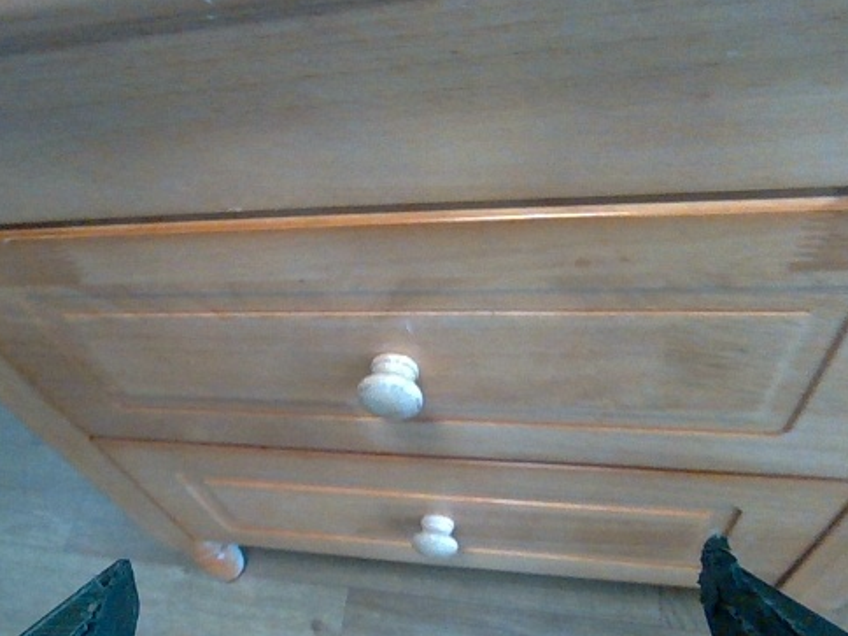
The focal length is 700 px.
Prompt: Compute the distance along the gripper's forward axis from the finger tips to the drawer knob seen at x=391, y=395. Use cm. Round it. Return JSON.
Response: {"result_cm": 16}

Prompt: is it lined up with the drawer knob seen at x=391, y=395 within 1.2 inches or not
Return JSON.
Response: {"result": false}

